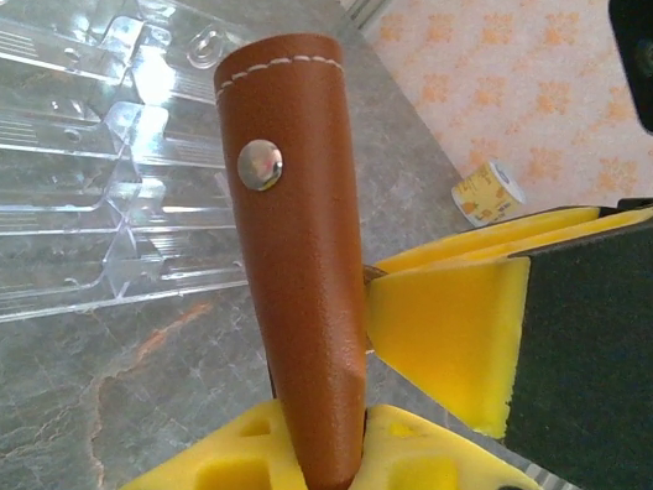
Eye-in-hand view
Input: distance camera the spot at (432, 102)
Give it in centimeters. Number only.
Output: 80.0
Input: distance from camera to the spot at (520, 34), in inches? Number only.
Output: 28.0
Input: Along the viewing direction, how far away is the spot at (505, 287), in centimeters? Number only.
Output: 8.5
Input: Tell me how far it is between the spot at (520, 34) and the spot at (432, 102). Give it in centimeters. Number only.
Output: 16.1
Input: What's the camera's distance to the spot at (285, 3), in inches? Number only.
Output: 25.3
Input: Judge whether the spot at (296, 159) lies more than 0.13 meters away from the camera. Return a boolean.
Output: false
